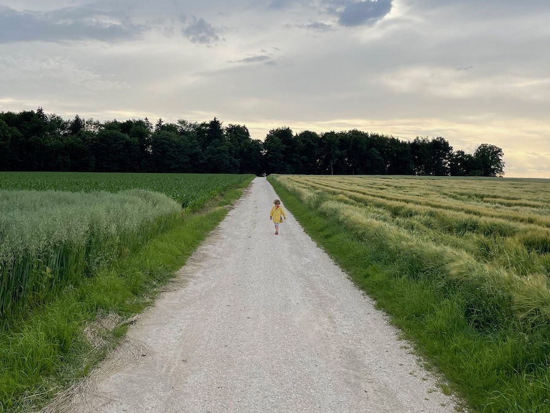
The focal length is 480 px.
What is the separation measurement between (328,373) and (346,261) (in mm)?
7131

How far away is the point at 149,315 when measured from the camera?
25.7ft

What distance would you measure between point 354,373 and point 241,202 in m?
29.5

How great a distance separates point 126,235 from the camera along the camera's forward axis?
1208 centimetres

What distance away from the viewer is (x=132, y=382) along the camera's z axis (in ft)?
17.5

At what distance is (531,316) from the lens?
21.3 feet

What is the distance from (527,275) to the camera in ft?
29.0

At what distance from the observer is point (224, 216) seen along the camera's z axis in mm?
24168

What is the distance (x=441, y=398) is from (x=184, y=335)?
3.43 m

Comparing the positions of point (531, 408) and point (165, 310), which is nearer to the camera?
point (531, 408)

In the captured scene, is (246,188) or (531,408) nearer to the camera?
(531,408)

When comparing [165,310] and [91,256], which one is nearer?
[165,310]

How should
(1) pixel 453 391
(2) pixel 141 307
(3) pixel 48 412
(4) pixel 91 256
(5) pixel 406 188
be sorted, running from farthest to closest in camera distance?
(5) pixel 406 188 > (4) pixel 91 256 > (2) pixel 141 307 > (1) pixel 453 391 > (3) pixel 48 412

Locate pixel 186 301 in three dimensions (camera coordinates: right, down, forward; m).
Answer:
(-1.63, 1.72, 8.75)

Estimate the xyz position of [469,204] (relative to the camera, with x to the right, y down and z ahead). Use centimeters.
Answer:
(1042, -19, 2687)

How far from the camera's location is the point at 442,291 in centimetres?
861

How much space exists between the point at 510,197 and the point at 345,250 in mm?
23420

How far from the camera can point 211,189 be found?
41.9 m

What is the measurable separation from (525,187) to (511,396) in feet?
181

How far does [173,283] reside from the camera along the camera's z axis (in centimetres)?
1014

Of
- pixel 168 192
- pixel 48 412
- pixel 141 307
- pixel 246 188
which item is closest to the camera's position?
pixel 48 412

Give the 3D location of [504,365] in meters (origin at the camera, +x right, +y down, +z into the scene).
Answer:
(2.55, 1.77, 5.74)

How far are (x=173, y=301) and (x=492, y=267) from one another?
19.2ft
